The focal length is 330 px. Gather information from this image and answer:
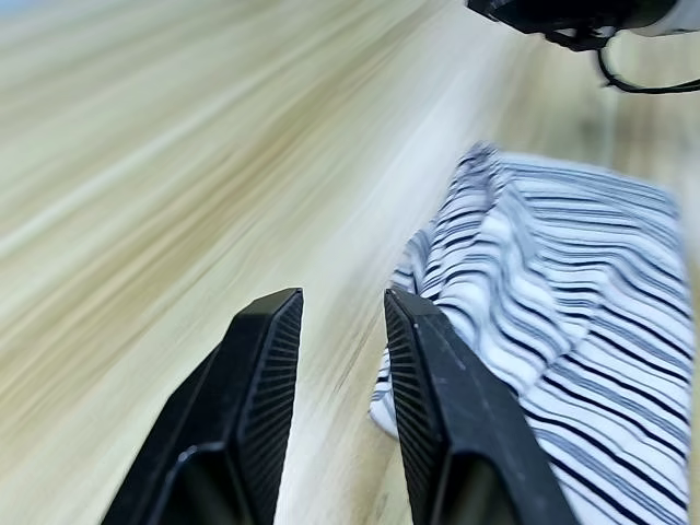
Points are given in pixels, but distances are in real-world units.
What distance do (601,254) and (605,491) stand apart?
0.14 metres

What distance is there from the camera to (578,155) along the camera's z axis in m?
0.30

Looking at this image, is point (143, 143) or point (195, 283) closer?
point (195, 283)

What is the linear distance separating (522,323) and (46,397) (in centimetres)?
25.0

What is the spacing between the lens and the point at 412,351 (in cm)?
6.7

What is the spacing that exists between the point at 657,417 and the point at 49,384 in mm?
301

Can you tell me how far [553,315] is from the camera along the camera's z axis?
18.8 cm

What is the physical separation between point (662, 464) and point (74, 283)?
326 millimetres

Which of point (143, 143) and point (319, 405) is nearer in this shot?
point (319, 405)

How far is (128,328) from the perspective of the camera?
188 millimetres

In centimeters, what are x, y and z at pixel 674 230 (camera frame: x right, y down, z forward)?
(23.0, -3.6, 23.5)

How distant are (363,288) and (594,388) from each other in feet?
0.43

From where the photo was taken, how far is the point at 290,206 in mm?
256

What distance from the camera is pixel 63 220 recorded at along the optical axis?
0.24m

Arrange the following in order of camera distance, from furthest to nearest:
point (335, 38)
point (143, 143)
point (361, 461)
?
point (335, 38)
point (143, 143)
point (361, 461)

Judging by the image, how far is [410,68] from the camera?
41.7cm

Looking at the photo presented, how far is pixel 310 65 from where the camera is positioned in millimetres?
416

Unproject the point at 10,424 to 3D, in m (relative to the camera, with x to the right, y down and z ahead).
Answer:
(-0.164, 0.069, 0.155)

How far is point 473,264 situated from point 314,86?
0.993 ft

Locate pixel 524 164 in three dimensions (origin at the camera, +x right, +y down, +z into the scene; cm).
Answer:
(14.8, -10.0, 28.6)

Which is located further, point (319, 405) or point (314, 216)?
point (314, 216)

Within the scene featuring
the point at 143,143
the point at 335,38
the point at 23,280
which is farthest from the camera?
the point at 335,38

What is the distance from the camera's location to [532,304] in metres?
0.19
